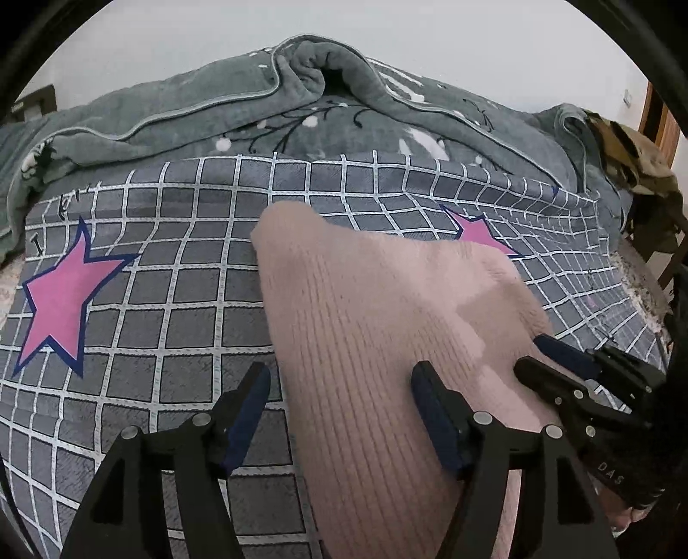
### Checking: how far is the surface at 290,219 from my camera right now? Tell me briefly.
Its depth is about 186 millimetres.

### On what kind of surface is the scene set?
A bed with a patterned sheet.

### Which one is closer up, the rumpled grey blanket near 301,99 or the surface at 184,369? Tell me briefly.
The surface at 184,369, I think.

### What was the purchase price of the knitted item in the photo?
The purchase price cannot be determined from the photo.

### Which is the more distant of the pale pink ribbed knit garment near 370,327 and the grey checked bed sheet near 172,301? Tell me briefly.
Farther: the grey checked bed sheet

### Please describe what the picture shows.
The picture shows black gripper jaws around a pale pink ribbed knit item above a grey checked sheet with pink stars, with a rumpled grey blanket behind it.

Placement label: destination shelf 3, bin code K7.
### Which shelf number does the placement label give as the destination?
Shelf 3.

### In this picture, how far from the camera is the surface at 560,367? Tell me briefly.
134 millimetres.

